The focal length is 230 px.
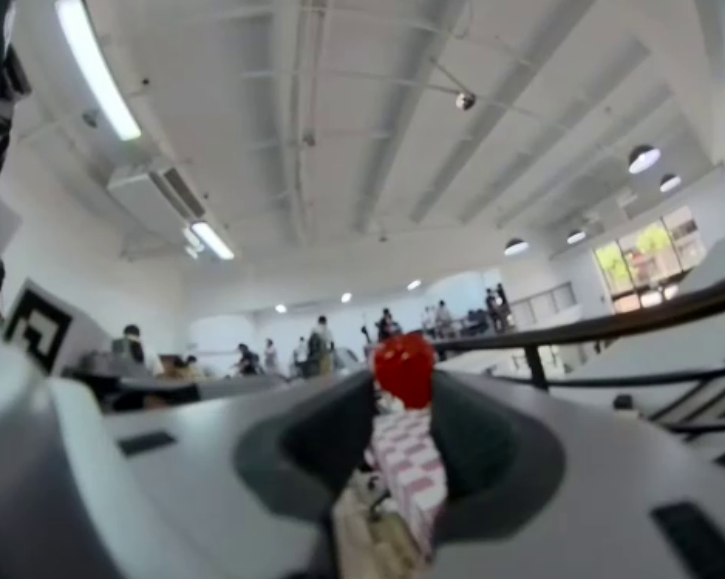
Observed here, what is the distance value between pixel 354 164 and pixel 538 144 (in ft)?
12.514

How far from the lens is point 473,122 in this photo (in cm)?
300.8

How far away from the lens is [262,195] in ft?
12.405

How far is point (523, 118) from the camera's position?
276.4 cm

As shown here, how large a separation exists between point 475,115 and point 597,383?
4.001 metres

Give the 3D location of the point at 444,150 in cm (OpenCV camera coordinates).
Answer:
(147.8, -258.5, 367.0)

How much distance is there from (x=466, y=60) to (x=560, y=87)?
183.6cm

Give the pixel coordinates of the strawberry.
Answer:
(405,369)

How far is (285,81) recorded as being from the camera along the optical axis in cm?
173.8

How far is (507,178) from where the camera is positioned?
437.0 cm

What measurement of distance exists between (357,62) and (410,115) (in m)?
0.952

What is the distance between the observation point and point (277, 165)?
3220 millimetres

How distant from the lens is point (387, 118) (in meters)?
2.728

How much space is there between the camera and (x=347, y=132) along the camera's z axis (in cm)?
284.3

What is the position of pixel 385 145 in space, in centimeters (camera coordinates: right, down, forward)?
(31.8, -226.9, 324.8)
